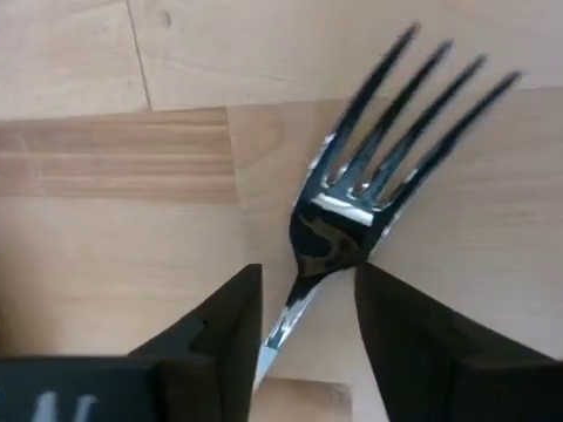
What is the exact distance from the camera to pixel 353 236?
4.01 inches

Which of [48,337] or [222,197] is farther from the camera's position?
[48,337]

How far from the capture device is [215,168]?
0.359 ft

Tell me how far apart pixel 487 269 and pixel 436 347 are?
56 millimetres

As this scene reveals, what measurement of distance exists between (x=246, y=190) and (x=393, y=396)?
0.209ft

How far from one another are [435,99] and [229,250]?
7.1 centimetres

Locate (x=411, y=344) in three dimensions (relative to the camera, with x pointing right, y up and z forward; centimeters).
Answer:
(2.4, -2.5, 7.2)

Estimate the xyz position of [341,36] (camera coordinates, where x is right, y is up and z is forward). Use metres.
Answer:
(0.014, 0.041, 0.091)

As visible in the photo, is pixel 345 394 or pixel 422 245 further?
pixel 345 394

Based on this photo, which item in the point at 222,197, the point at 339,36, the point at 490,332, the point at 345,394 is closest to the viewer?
the point at 490,332

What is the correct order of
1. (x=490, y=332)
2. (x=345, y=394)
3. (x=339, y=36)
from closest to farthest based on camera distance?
(x=490, y=332), (x=339, y=36), (x=345, y=394)

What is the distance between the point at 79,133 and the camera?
11.1 centimetres

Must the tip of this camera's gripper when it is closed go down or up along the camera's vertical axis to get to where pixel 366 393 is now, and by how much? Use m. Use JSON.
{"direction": "down", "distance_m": 0.045}

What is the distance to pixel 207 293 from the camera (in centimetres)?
12.8

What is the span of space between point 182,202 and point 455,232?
0.08 metres

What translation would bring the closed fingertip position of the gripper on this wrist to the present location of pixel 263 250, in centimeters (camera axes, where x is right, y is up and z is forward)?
(-1.3, 0.7, 0.8)

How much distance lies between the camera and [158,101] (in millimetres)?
104

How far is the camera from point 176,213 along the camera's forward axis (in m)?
0.12

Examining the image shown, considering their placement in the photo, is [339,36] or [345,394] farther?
[345,394]

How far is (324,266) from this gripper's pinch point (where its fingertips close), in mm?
6

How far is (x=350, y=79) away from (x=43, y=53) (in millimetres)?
84

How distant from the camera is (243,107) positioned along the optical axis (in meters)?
0.10

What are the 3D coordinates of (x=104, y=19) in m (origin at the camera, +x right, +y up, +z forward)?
(-0.046, 0.050, 0.098)

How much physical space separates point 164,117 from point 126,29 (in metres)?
0.02

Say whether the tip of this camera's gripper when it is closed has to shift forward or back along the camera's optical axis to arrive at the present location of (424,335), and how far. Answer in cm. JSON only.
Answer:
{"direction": "back", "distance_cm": 4.2}

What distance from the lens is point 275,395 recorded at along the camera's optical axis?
142 millimetres

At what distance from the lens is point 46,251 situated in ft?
0.43
